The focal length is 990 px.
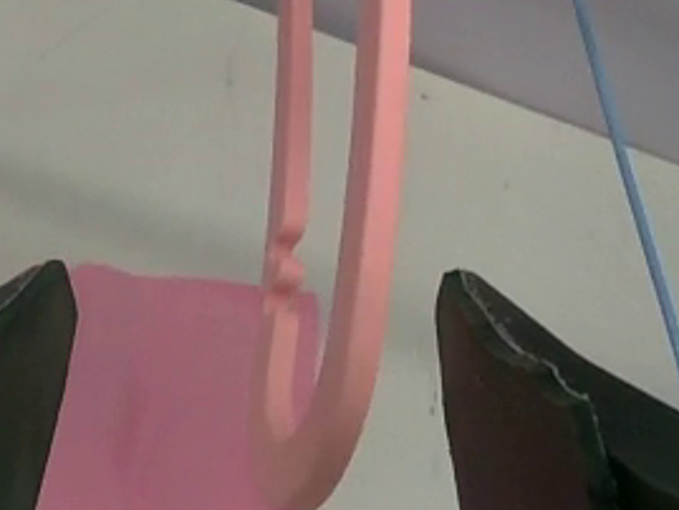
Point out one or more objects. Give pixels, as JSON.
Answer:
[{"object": "pink hanger", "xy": [382, 64]}]

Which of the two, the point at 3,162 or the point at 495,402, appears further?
the point at 3,162

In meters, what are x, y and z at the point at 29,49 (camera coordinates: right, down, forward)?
(-0.194, -0.128, 0.601)

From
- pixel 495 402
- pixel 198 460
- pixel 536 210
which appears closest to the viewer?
pixel 495 402

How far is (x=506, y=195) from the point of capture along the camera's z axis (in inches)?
25.79

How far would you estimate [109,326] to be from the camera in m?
0.521

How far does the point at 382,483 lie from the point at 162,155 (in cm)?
23.1

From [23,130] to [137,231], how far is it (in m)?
0.093

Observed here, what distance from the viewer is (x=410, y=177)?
640 mm

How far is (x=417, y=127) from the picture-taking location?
25.92 inches

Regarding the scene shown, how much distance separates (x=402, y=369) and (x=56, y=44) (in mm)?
293

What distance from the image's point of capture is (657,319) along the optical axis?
2.125 feet

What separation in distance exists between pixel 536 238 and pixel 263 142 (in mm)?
187

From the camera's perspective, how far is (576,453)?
84 millimetres

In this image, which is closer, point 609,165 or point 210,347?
point 210,347

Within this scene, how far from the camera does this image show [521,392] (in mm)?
102

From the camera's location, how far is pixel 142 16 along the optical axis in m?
0.634

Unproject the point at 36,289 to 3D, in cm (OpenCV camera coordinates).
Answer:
(-4.1, 0.5, 13.3)
